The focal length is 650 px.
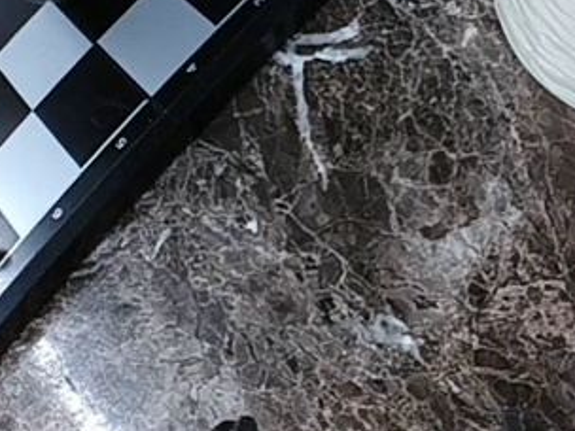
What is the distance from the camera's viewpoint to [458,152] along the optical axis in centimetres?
19.9

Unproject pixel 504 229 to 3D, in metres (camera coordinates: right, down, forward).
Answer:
(0.066, 0.005, 0.191)

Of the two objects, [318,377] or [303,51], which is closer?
[318,377]

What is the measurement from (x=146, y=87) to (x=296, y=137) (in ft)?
0.171

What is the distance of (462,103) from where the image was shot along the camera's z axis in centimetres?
20.2

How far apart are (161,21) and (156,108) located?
0.032 metres

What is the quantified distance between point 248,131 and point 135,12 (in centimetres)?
5.9

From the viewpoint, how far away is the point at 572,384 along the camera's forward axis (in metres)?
0.177

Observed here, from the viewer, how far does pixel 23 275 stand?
204 millimetres

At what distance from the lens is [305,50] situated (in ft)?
0.712

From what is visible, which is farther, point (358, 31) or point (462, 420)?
point (358, 31)

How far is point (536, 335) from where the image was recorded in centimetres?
18.3

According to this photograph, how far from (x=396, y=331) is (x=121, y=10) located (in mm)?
142

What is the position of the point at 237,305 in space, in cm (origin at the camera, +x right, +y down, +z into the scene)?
(-1.6, 2.8, 20.4)

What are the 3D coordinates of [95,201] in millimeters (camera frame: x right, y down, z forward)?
(-62, -3, 204)

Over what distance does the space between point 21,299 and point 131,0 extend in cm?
10.9

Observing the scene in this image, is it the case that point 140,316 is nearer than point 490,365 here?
No

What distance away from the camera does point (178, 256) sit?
21.1 cm

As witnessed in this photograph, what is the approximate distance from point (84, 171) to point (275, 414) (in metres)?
0.098

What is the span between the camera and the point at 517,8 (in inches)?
6.94

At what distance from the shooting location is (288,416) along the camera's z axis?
0.635 feet
